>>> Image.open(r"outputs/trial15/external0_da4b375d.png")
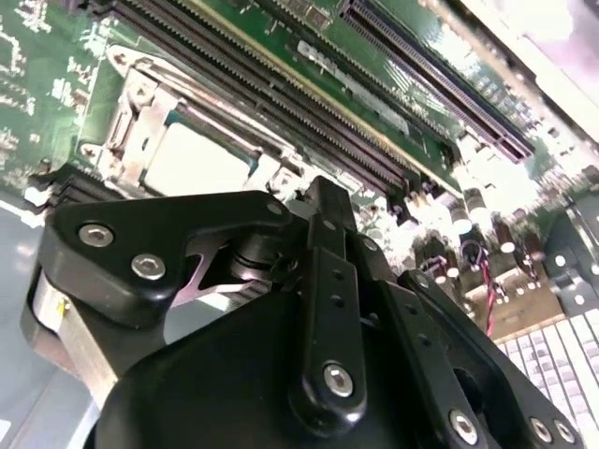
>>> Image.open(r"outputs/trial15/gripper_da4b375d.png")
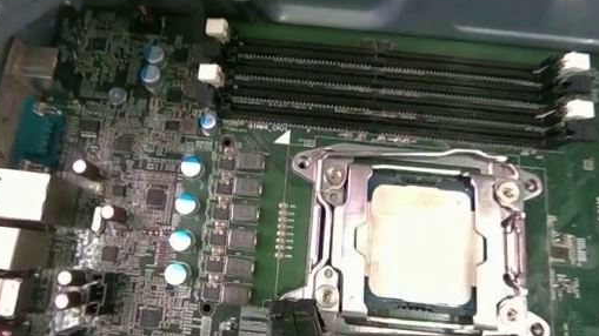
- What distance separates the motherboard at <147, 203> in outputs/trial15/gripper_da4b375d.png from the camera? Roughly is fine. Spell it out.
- One hundred eighty-eight millimetres.
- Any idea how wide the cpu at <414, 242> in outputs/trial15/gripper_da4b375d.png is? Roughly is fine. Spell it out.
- Forty-five millimetres.
